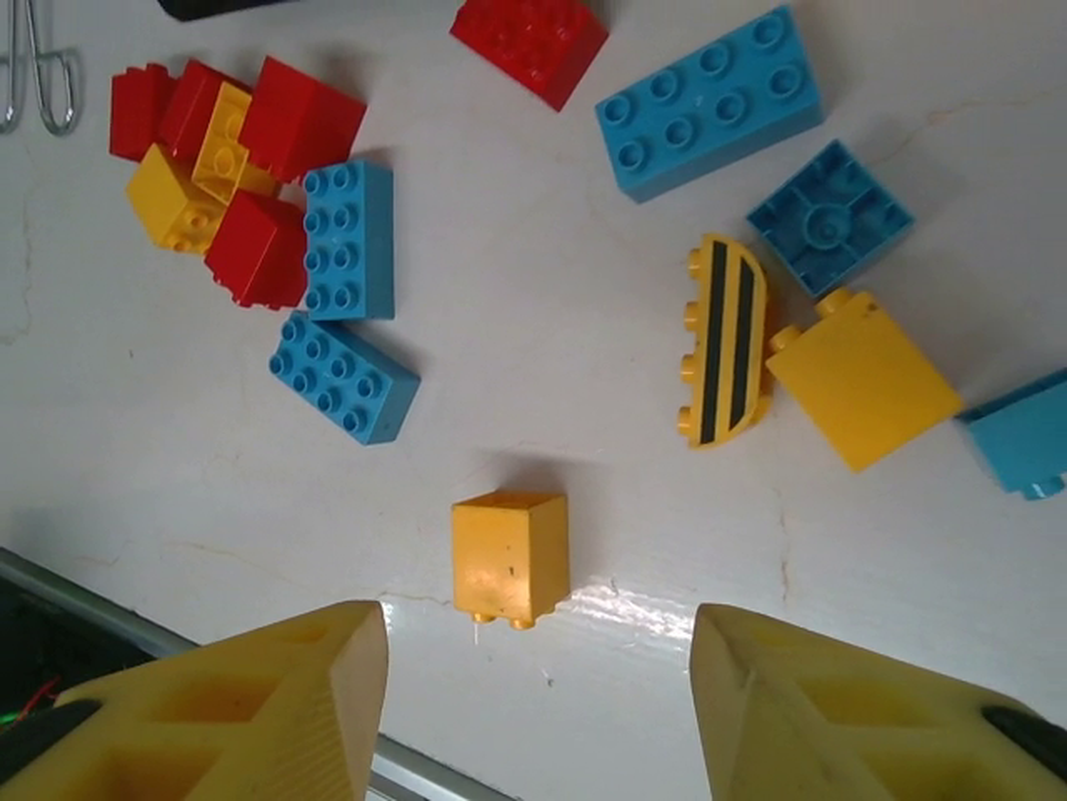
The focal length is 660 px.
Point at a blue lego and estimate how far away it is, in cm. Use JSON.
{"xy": [1017, 429], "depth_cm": 15.7}
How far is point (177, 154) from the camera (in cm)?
30.3
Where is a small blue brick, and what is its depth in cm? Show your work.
Position in the image: (324, 362)
Edge pixels: (282, 335), (403, 419)
Size in pixels = √((403 - 282)² + (419 - 335)²) = 147 px
Actual size ≈ 6.5 cm
Depth = focal length · actual size / size in pixels = 660 · 6.5 / 147 = 29.2 cm
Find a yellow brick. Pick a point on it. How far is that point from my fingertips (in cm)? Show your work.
Where the fingertips would meet: pixel (539, 635), depth ≈ 9.4 cm
Yellow brick: pixel (509, 534), depth ≈ 22.3 cm
Forward = object depth - fingertip depth = 22.3 - 9.4 = 12.9 cm
Right of the fingertips ≈ -0.8 cm
Down from the fingertips ≈ 1.2 cm
Straight-line distance = √(forward² + right² + down²) = √(12.9² + (-0.8)² + 1.2²) = 13.0 cm
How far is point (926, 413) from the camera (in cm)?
16.5
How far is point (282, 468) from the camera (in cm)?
31.7
